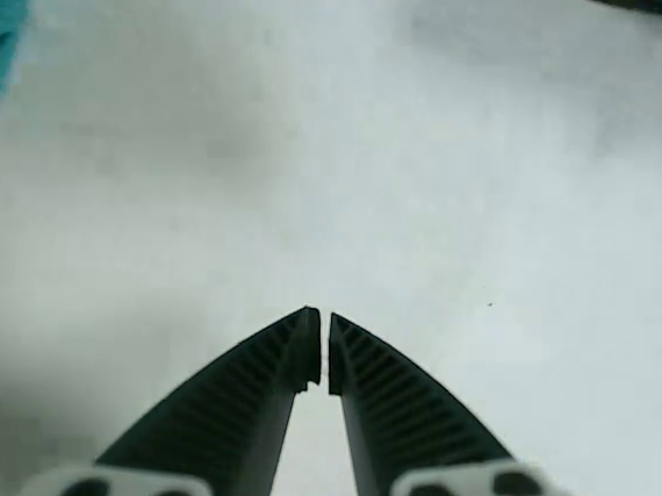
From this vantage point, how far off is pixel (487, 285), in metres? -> ~0.185 metres
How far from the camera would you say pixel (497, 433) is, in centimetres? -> ~19.8 centimetres
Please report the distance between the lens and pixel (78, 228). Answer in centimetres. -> ~17.4 centimetres
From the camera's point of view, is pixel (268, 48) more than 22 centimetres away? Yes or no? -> no
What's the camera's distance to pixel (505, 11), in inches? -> ~6.5 inches
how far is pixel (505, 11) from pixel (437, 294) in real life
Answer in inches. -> ~3.8 inches
